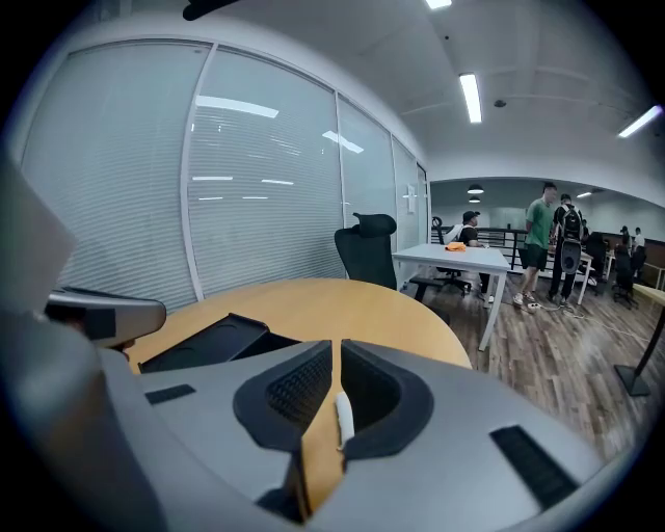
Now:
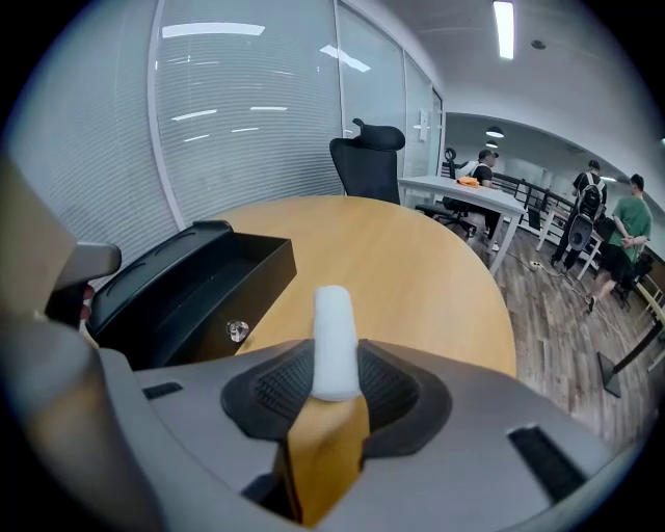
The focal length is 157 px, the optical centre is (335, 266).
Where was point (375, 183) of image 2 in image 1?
[373, 266]
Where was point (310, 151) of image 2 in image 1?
[316, 235]
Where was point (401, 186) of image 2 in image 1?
[396, 260]
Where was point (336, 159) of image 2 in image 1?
[338, 246]
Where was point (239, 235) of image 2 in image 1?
[273, 335]
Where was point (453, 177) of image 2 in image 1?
[442, 242]
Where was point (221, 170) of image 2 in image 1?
[241, 251]
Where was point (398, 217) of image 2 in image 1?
[394, 306]
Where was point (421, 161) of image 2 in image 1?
[411, 230]
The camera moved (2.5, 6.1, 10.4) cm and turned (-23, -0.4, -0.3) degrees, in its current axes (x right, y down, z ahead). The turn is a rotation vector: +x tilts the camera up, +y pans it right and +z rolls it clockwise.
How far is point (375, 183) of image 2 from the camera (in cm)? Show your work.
Match in image 1: (373, 266)
Lens distortion: too large to triangulate
Depth: about 78.4 cm
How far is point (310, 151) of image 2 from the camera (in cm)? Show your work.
Match in image 1: (316, 235)
Lens distortion: too large to triangulate
Depth: about 80.5 cm
